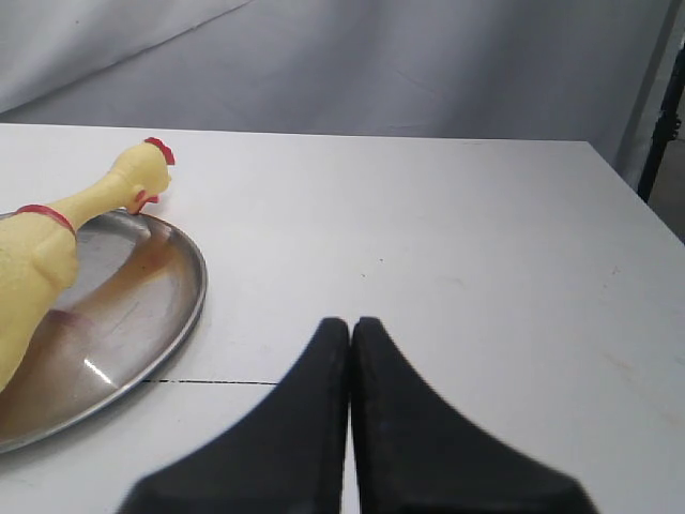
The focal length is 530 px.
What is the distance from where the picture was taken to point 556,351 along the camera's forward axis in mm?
382

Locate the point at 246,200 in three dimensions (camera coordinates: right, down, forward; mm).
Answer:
(-99, -38, 551)

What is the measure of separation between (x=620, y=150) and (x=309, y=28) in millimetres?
648

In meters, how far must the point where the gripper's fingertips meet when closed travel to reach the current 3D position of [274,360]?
0.254

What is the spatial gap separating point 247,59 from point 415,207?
52.8cm

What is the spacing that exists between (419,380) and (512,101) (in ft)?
3.256

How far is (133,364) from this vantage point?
355 mm

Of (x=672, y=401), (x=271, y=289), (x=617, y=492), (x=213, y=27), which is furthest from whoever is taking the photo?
(x=213, y=27)

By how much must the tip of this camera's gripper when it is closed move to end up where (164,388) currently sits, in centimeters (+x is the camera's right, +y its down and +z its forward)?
(-11.6, 6.4, 22.1)

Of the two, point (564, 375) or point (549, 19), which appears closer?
point (564, 375)

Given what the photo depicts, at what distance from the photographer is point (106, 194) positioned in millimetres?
441

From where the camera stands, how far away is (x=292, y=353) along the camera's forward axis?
14.57 inches

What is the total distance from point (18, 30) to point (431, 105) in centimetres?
71.1

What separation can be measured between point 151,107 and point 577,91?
30.81 inches

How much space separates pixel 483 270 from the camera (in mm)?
463

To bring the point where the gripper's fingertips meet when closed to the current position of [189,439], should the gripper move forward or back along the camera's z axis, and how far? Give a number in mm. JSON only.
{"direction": "forward", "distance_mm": 190}

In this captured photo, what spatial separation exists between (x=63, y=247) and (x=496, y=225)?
382 mm

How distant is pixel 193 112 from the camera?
984 mm

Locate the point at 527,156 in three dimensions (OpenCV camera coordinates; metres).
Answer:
(0.235, -0.101, 0.672)

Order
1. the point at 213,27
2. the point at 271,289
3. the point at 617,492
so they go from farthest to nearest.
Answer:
the point at 213,27 > the point at 271,289 > the point at 617,492

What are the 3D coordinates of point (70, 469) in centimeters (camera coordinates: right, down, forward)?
(-14.9, 12.7, 29.2)

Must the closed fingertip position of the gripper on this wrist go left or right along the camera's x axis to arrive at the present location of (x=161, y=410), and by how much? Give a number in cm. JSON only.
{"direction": "left", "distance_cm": 11.2}

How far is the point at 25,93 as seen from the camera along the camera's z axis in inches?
36.33

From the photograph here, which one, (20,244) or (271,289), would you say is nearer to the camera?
(20,244)

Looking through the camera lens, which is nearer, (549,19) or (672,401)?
(672,401)

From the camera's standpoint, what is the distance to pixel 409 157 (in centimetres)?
65.6

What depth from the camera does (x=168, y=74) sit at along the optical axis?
938 mm
